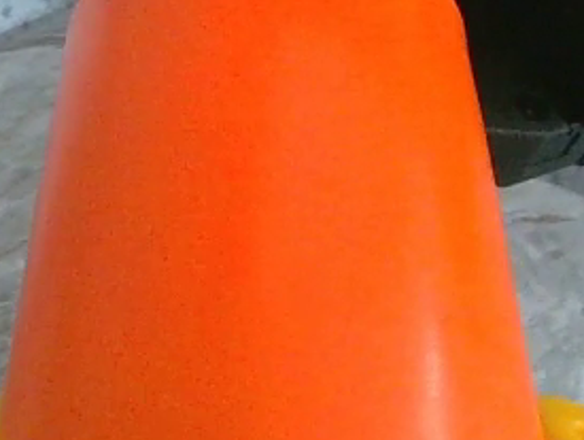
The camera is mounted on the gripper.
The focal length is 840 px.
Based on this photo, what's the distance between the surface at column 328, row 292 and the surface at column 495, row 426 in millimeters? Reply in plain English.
Just about 18 mm.
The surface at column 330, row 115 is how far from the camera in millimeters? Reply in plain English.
Approximately 75 mm.
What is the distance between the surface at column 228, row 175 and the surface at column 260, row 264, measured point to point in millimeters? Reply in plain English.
Approximately 9 mm.
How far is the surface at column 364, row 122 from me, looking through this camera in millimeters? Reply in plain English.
The depth is 77 mm.
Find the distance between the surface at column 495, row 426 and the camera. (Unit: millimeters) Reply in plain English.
70 mm.
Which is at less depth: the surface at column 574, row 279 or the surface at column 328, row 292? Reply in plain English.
The surface at column 328, row 292 is closer.
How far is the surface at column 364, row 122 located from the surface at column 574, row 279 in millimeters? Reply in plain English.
Estimated: 499 mm.
